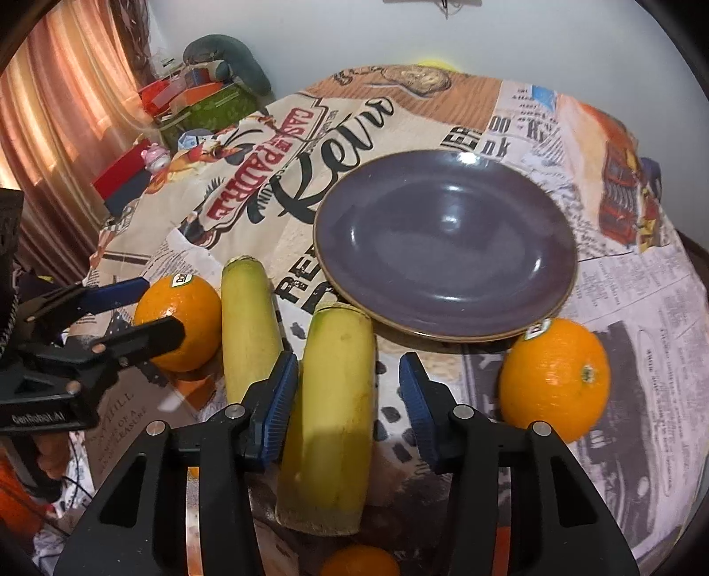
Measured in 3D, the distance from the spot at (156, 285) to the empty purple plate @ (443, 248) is 0.195 m.
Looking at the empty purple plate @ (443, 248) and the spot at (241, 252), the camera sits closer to the empty purple plate @ (443, 248).
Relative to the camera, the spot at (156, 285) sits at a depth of 0.147 m.
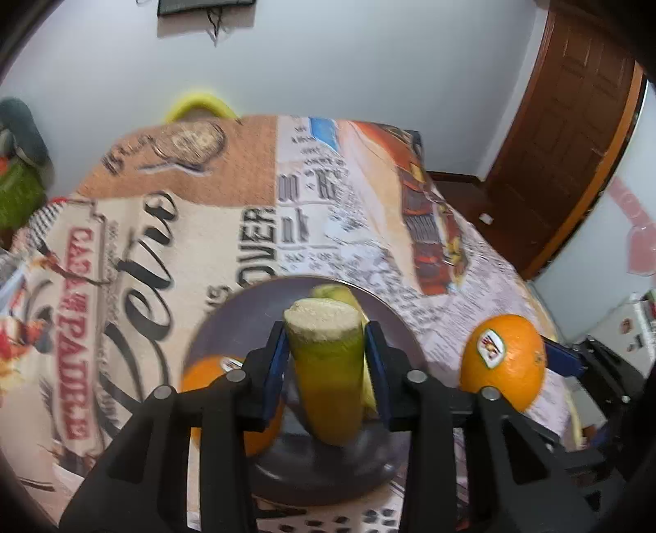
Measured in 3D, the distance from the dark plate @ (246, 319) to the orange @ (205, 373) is 0.076 m.
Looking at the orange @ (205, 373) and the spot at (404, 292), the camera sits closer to the orange @ (205, 373).
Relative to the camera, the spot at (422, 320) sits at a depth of 0.239 m.
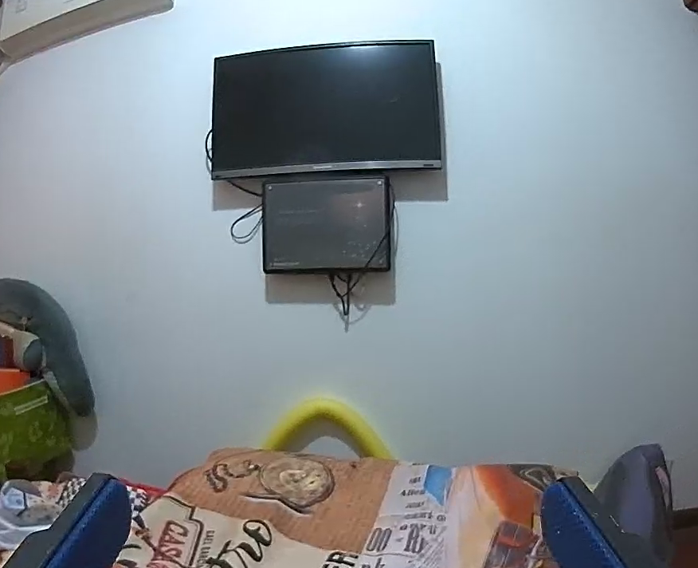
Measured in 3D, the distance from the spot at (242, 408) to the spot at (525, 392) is 0.945 m.
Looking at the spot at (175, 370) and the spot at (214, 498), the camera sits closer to the spot at (214, 498).
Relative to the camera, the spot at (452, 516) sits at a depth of 0.677 m.
